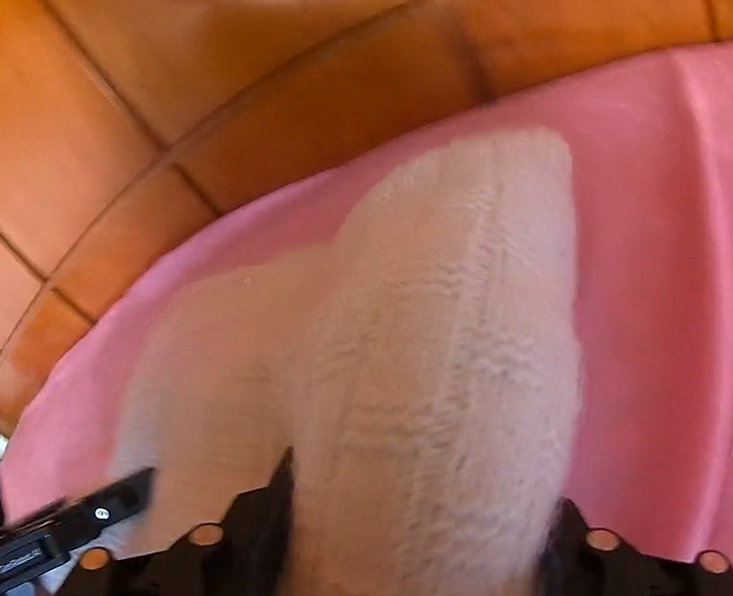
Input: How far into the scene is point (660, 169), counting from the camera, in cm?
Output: 18.8 cm
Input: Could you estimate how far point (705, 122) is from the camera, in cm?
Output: 18.5 cm
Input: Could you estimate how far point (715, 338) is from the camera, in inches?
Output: 4.5 in
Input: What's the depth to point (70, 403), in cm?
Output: 47.4 cm
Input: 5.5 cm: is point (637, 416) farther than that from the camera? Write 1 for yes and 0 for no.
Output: 1
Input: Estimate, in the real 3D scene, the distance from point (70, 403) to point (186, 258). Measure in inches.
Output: 11.4 in
